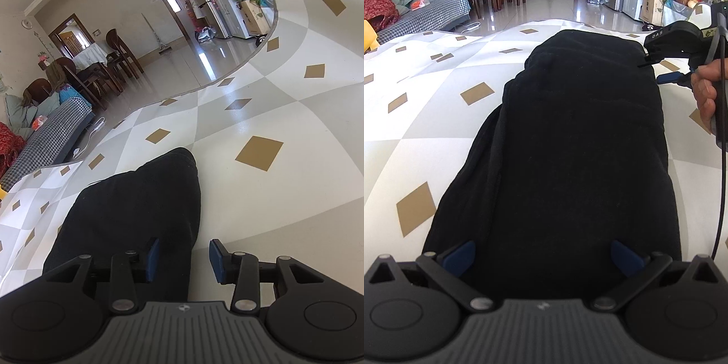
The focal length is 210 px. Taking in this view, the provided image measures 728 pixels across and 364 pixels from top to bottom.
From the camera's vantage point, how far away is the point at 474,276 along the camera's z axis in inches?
4.82

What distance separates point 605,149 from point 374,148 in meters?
0.314

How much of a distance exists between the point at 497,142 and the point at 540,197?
65 mm

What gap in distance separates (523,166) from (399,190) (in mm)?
147

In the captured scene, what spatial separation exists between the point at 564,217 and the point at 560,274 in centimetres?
4.0

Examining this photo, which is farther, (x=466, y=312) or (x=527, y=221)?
(x=527, y=221)

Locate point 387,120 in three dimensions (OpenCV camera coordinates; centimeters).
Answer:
(-27.0, -11.1, 26.9)

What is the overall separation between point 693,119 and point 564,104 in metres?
0.208

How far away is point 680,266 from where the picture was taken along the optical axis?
7.6 centimetres

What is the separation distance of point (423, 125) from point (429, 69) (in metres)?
0.225

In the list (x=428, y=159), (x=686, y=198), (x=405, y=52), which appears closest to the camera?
(x=686, y=198)

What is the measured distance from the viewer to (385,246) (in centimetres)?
15.3

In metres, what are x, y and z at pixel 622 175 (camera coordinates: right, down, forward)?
(0.063, -0.006, 0.165)

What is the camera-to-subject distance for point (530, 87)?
0.223m

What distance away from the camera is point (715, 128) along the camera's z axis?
0.155 meters

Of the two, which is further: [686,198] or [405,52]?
[405,52]

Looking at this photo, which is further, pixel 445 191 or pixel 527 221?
pixel 445 191

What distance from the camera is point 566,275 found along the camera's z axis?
124mm

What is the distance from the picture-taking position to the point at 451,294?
6.0 centimetres

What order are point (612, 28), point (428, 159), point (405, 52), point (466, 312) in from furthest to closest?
point (612, 28) > point (405, 52) > point (428, 159) > point (466, 312)

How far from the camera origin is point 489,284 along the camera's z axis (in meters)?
0.119

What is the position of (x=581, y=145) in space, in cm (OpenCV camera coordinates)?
(3.1, -3.2, 18.0)

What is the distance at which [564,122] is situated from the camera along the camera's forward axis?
193 mm
